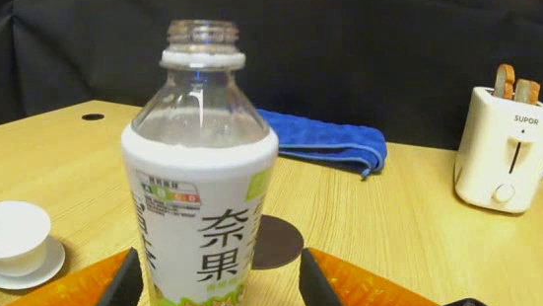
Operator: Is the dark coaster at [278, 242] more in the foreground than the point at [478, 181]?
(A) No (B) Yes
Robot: (B) Yes
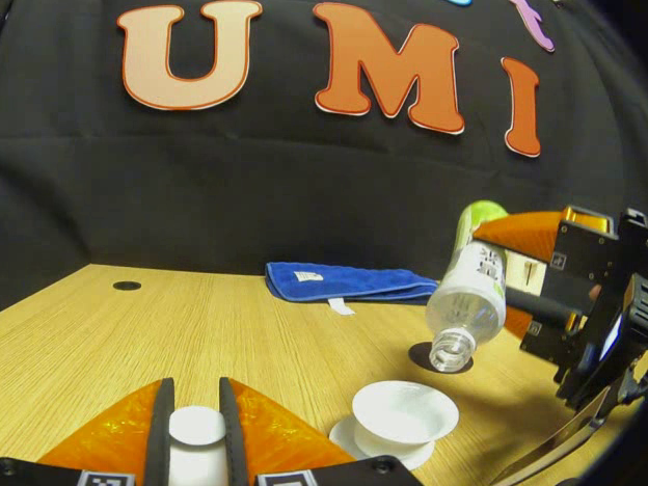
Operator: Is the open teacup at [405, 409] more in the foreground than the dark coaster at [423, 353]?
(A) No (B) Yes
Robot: (B) Yes
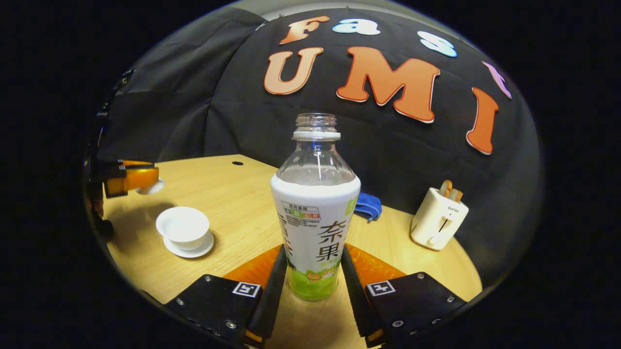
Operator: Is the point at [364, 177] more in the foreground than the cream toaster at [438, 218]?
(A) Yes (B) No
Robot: (B) No
